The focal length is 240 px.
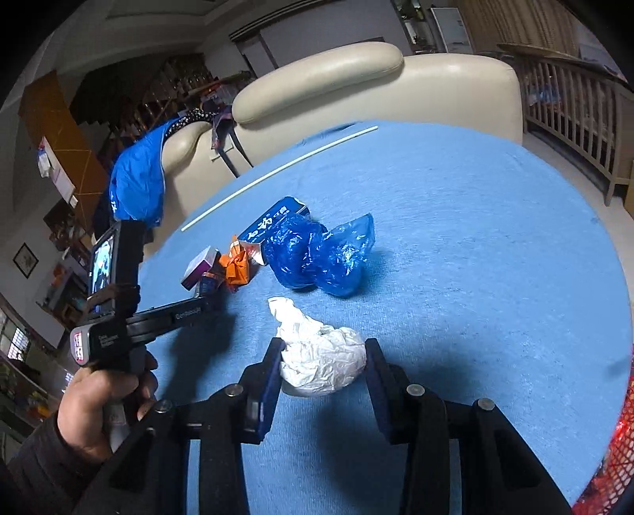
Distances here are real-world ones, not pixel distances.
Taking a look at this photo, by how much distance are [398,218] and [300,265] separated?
5.37 inches

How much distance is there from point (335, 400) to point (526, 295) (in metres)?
0.179

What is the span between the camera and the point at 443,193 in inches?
10.64

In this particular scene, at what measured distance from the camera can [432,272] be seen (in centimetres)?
20.4

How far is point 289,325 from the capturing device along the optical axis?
131 mm

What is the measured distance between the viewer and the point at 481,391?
0.126 metres

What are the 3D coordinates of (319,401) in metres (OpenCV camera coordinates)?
(0.000, 0.093, 0.168)

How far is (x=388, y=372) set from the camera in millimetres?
91

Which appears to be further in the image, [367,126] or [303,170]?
[367,126]

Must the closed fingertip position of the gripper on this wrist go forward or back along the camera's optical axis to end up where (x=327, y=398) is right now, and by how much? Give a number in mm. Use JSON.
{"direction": "forward", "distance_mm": 39}

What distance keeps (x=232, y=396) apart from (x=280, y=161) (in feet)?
2.046

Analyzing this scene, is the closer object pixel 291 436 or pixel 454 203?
pixel 291 436

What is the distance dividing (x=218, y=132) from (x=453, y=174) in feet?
2.341

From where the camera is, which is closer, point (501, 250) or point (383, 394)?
point (383, 394)

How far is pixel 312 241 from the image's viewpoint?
0.210 metres

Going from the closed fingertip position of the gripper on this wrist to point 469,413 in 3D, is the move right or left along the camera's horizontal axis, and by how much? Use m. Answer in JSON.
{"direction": "right", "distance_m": 0.052}

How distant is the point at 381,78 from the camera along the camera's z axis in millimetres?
465

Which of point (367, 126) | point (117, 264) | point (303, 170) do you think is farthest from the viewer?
point (367, 126)

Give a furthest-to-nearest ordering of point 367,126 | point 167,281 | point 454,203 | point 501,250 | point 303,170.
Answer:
point 367,126
point 303,170
point 167,281
point 454,203
point 501,250

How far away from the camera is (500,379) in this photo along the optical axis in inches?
4.86

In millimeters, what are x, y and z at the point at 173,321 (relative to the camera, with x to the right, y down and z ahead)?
(-114, 34, 164)

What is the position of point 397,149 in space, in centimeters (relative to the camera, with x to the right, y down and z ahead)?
(14.7, -24.7, 40.3)

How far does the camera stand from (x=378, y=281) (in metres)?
0.222

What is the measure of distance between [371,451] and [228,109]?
89.8 centimetres

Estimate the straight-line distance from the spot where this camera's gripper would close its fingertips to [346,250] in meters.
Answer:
0.085

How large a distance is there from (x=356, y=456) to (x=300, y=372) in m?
0.089

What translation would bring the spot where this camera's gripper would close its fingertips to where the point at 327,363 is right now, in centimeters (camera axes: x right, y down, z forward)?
(0.2, 0.1, -2.4)
